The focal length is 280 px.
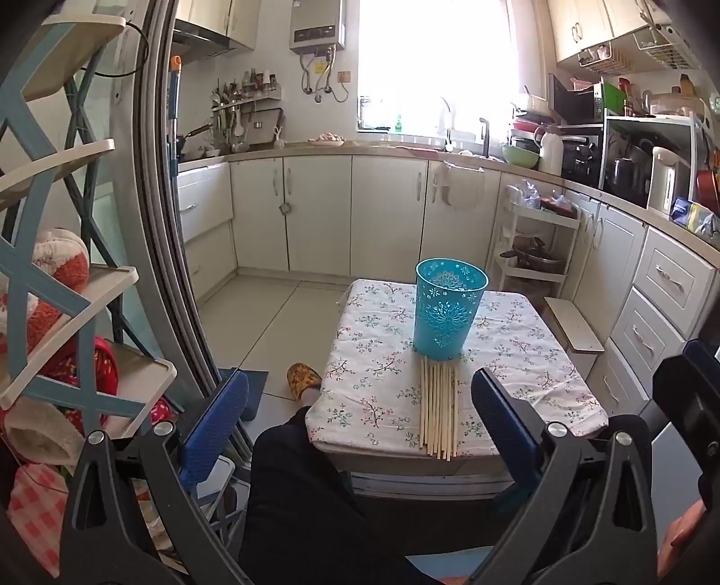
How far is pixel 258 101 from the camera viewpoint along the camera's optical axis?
1.511 meters

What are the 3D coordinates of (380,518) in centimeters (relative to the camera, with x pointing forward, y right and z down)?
(54.4, 6.0, 59.2)

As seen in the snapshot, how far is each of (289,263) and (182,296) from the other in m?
1.170

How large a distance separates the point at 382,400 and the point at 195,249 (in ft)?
4.069

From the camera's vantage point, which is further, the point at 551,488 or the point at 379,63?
the point at 379,63

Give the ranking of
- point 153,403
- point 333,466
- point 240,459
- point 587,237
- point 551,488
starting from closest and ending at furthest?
point 551,488 → point 153,403 → point 333,466 → point 240,459 → point 587,237

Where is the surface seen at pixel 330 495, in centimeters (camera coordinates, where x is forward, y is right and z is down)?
(28.3, -3.5, 26.0)

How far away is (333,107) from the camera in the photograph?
5.106 feet

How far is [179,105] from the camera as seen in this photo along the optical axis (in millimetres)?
1283

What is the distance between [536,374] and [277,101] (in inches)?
81.55

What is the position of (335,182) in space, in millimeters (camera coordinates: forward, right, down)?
(1310, -116, -548)

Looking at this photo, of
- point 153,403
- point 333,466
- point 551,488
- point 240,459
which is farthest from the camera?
point 240,459

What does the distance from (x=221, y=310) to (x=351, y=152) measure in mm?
1047

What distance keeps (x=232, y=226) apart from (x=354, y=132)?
100.3cm

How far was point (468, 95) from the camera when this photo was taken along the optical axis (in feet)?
4.660

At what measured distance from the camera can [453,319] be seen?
17.28 inches

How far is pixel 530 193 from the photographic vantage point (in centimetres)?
95.6

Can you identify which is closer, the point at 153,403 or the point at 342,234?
the point at 153,403

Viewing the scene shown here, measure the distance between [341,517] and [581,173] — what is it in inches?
67.84

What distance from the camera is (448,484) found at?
621 mm

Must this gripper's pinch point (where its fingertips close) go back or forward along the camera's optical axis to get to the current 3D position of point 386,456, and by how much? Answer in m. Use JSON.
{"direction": "forward", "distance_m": 0.194}

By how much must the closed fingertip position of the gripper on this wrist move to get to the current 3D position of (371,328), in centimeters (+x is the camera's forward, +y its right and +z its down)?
(44.6, 2.9, 4.1)

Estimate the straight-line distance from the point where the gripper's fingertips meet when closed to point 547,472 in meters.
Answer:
0.098

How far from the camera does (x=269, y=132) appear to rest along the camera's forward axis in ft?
5.128

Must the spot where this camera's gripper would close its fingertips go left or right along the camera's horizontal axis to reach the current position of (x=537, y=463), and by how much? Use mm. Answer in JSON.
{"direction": "right", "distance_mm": 53}

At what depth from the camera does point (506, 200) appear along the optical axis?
1.128m

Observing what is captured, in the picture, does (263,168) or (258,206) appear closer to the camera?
(263,168)
